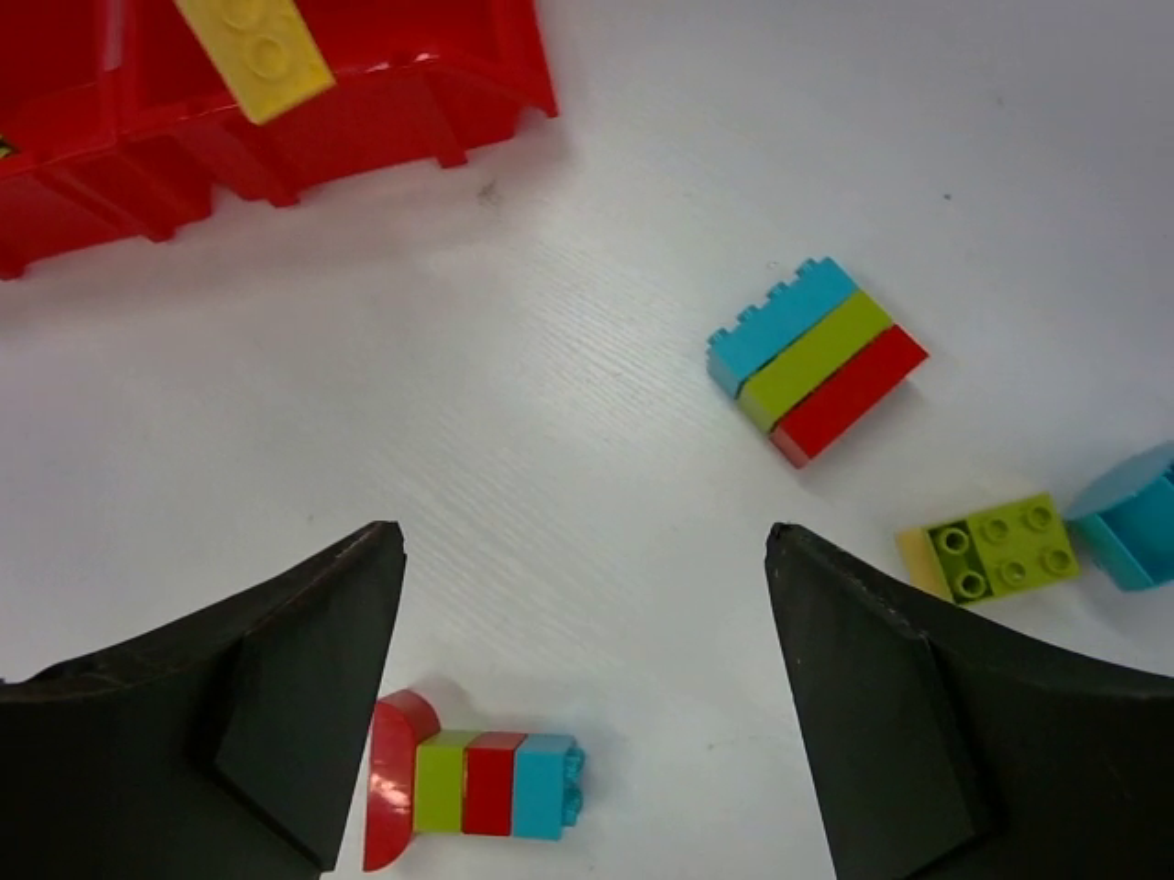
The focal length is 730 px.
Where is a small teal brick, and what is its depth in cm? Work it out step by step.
Location: (800, 303)
Endpoints: (711, 376), (836, 266)
Size in pixels = √((836 - 711)² + (376 - 266)²) = 167 px
True size ≈ 6.7 cm
Depth = focal length × true size / size in pixels = 730 × 6.7 / 167 = 29.3 cm
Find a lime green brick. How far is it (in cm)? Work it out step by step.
Location: (800, 367)
Endpoints: (746, 415), (874, 305)
Size in pixels = √((874 - 746)² + (415 - 305)²) = 169 px
True size ≈ 6.7 cm
Depth = focal length × true size / size in pixels = 730 × 6.7 / 169 = 28.9 cm
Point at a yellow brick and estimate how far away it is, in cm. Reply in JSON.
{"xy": [259, 41], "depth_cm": 22.4}
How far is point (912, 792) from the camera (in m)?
0.082
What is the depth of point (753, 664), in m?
0.297
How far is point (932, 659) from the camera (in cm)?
7.8
